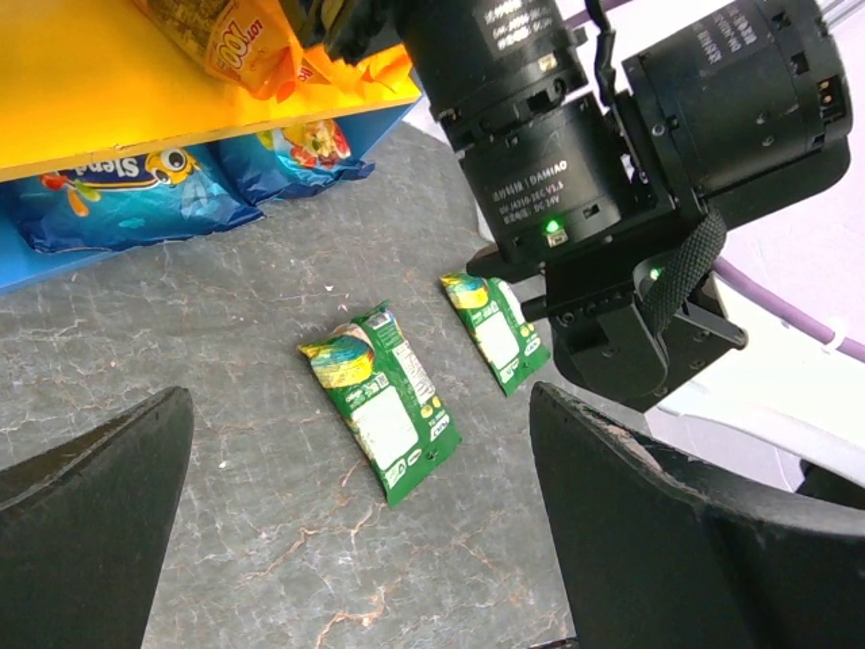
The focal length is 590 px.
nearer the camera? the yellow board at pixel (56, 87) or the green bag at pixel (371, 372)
the yellow board
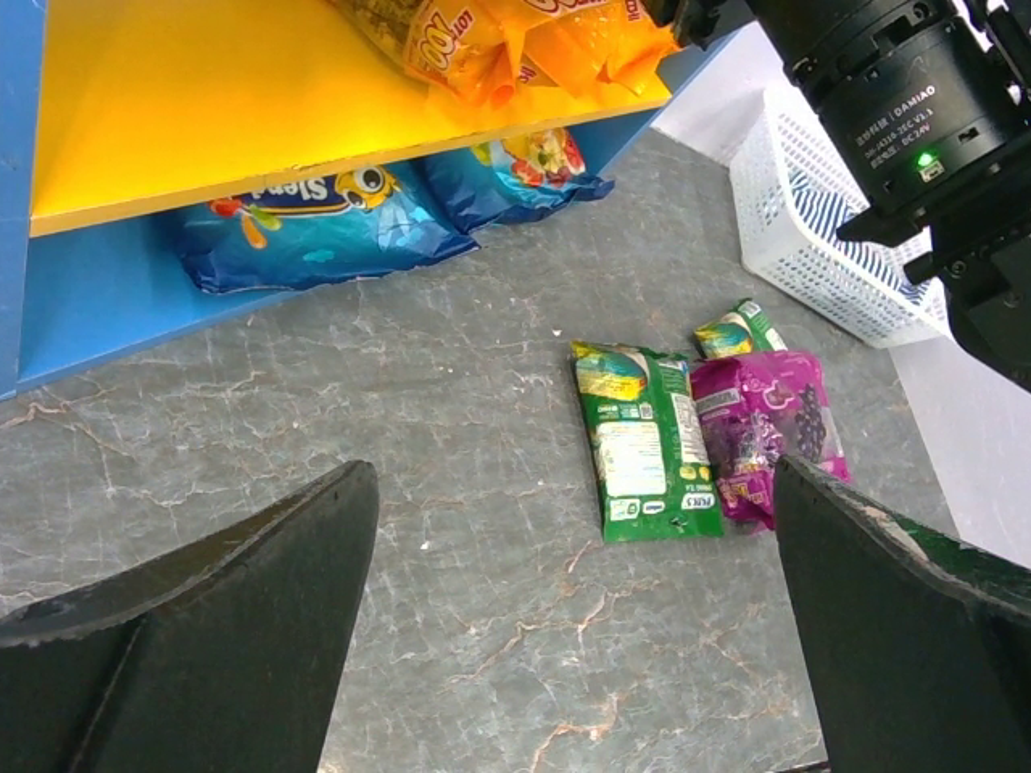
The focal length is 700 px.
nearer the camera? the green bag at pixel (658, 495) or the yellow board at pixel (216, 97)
the yellow board
